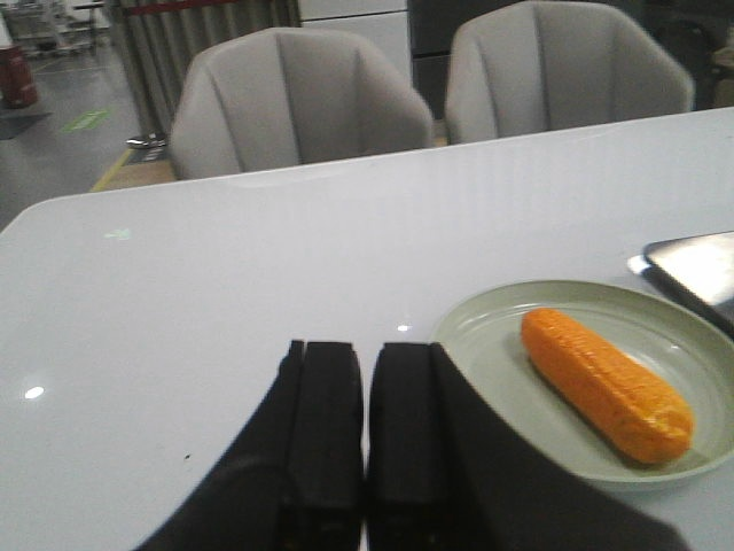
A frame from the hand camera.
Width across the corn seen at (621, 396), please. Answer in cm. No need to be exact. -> Roughly 4 centimeters.
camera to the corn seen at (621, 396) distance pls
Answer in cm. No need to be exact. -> Roughly 31 centimeters.
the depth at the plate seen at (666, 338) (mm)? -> Roughly 399 millimeters.
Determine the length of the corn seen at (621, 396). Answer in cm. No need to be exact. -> Roughly 13 centimeters.
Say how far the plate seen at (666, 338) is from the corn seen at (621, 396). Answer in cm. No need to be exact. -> Roughly 12 centimeters.
